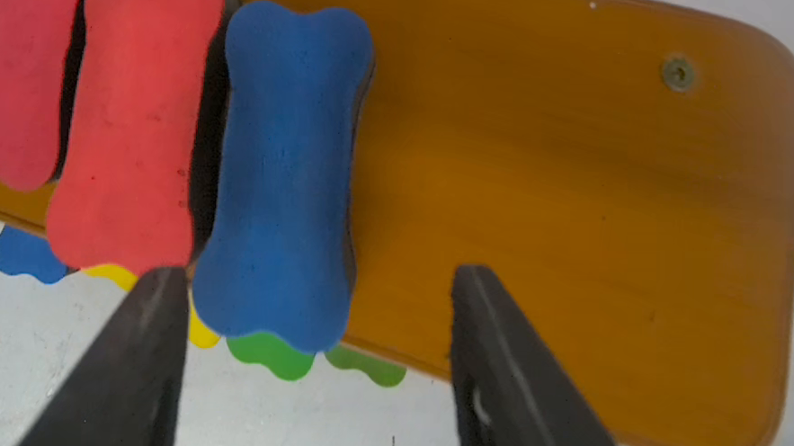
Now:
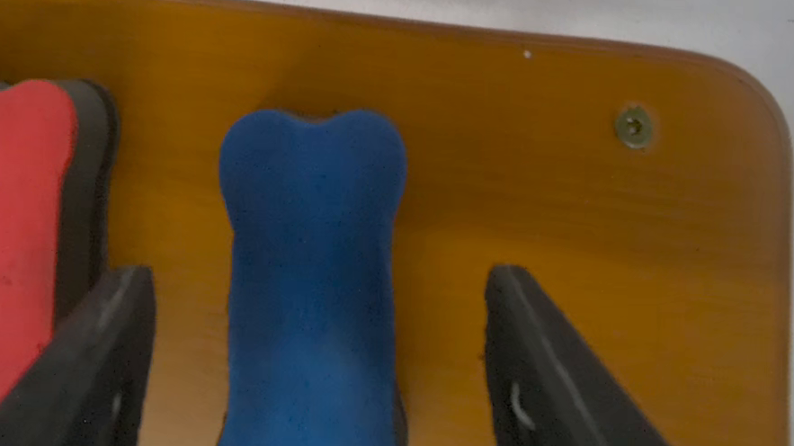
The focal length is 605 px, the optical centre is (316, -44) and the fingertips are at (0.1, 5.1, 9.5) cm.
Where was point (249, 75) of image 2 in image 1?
out of view
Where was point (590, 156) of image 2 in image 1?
[636, 94]
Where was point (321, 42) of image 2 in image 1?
out of view
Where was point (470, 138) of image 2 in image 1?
[537, 68]
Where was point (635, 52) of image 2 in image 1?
[685, 14]
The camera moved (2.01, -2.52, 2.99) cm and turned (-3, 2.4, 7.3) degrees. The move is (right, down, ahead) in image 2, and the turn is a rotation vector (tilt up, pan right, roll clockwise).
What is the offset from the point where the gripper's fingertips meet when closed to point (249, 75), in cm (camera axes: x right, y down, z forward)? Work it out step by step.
Same point in image 1: out of view, so can't triangulate
Depth ≈ 14.1 cm
Right of the camera ≈ -1.6 cm
Down from the camera ≈ 2.6 cm
From the fingertips = (right, down, depth) - fingertips = (-1.6, 2.6, 14.1) - (0.1, 5.1, 9.5) = (-1.7, -2.5, 4.6) cm
Would the fingertips close on that exact spot? no
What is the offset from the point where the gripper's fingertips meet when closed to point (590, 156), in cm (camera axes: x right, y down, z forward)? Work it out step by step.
Same point in image 1: (636, 94)
Lens distortion: small
With the camera's turn undone = (636, 94) rotated by (3, -2.4, -7.3) degrees = (614, 20)
Parallax in y = 20 - 156 = -136 px
Pixels from centre = 20 - (-44) = 64 px
Depth = (focal length × move down - pixels from centre × move ahead) / parallax = (605 × (-2.52) - 64 × 2.99) / (-136) = (-1524.6 - 191.36) / (-136) = -1715.96 / (-136) = 12.6 cm
Right of the camera ≈ 5.7 cm
Down from the camera ≈ 3.9 cm
From the fingertips = (right, down, depth) - fingertips = (5.7, 3.9, 12.6) - (0.1, 5.1, 9.5) = (5.6, -1.2, 3.1) cm
Would the fingertips close on that exact spot? no
